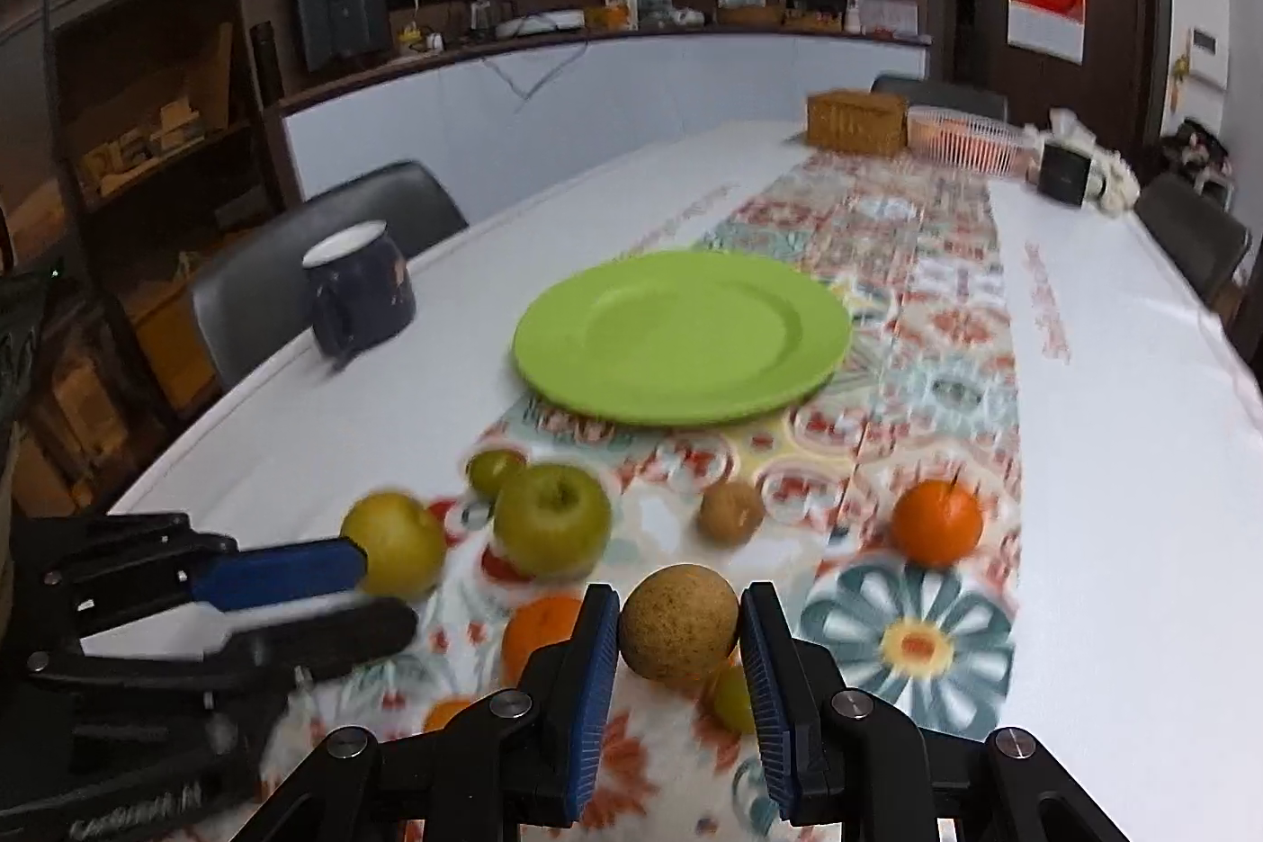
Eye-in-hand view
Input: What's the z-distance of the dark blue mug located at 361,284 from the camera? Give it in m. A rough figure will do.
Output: 0.36 m
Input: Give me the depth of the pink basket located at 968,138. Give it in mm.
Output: 730 mm
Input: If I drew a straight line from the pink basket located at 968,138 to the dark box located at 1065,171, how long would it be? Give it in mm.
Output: 178 mm
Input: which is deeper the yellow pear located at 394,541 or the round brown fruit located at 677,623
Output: the yellow pear
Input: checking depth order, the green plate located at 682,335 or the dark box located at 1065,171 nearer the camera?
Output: the green plate
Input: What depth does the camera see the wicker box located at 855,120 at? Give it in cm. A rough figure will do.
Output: 77 cm
